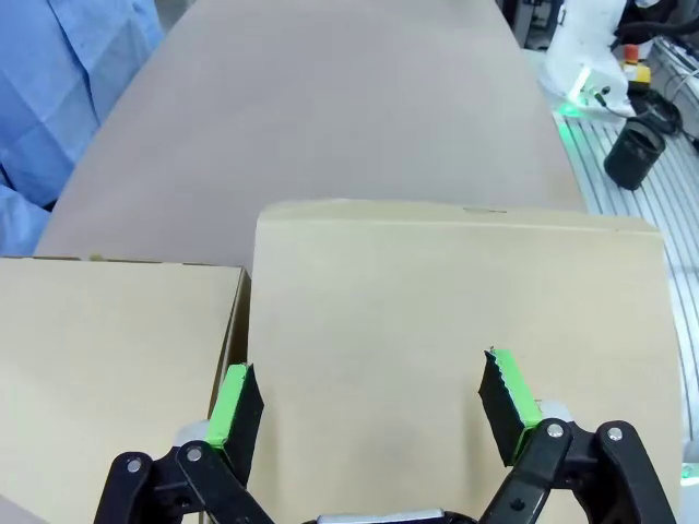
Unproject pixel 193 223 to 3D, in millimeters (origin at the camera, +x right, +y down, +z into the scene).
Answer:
(-150, -43, 361)

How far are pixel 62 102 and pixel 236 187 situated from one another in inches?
13.15

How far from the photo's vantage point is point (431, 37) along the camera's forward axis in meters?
0.522

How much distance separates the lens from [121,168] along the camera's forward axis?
0.406 metres

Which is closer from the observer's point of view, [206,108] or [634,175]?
[206,108]

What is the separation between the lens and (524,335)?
186mm

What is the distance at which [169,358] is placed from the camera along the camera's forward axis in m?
0.203

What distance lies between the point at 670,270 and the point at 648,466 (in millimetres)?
595

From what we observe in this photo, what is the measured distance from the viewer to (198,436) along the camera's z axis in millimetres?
101

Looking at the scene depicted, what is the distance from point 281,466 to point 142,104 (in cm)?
50.8

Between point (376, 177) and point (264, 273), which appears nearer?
point (264, 273)

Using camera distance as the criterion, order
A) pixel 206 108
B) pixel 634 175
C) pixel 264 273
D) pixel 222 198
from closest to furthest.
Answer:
pixel 264 273, pixel 222 198, pixel 206 108, pixel 634 175

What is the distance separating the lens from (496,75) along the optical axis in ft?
1.552

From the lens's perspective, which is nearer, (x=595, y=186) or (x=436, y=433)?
(x=436, y=433)

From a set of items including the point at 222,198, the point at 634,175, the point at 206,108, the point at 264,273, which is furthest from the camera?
the point at 634,175

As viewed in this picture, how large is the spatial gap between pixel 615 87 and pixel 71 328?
902 mm

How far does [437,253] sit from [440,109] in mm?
301

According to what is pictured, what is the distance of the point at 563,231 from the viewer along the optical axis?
0.654ft

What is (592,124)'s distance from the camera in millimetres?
628

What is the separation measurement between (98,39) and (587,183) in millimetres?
824

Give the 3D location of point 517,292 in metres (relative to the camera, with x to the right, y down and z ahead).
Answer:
(0.087, 0.013, 0.192)

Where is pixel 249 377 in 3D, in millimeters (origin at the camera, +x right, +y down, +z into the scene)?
(-35, 38, 131)

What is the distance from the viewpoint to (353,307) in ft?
0.634
